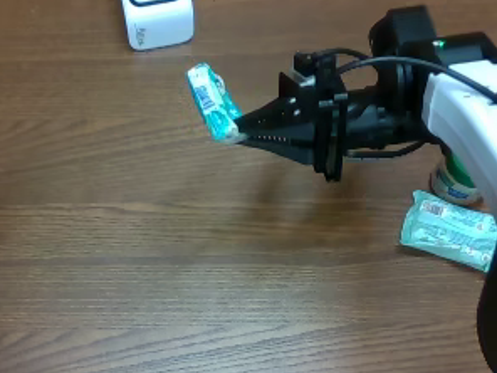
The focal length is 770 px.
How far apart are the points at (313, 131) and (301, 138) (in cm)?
1.4
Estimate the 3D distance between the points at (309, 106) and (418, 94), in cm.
10.5
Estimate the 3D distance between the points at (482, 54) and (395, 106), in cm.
8.6
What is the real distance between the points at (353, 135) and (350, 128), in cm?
0.8
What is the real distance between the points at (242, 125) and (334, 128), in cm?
8.9
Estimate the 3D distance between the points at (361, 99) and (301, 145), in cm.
6.9
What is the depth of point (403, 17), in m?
0.729
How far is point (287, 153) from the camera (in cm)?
72.8
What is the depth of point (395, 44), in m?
0.734
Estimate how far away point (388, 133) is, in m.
0.719
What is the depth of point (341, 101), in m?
0.684
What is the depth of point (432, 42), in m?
0.650
